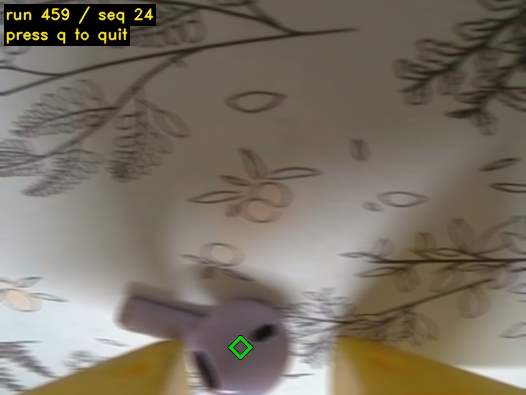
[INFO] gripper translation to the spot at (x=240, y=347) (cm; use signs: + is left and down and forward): 0.3, -1.0, -0.7
